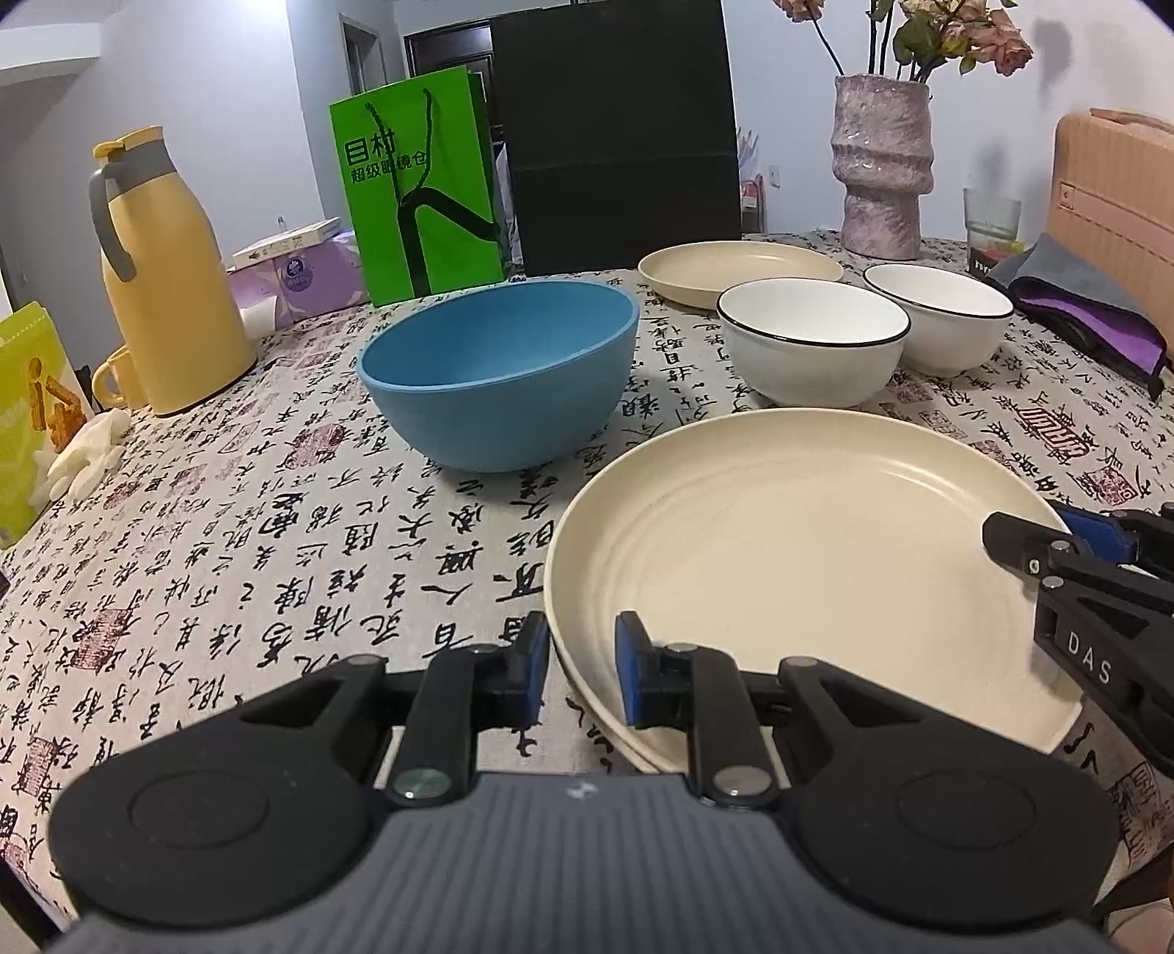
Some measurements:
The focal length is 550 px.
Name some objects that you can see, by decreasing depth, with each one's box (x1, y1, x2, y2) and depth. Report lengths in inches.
purple tissue box: [229, 231, 370, 329], 25.4 in
green paper bag: [331, 66, 505, 305], 21.3 in
yellow mug: [92, 346, 149, 409], 21.0 in
ceramic vase: [831, 74, 933, 261], 20.0 in
yellow thermos jug: [89, 126, 256, 416], 17.4 in
white bowl: [864, 264, 1014, 377], 11.1 in
white bowl: [717, 278, 911, 408], 10.1 in
blue bowl: [358, 280, 639, 473], 8.9 in

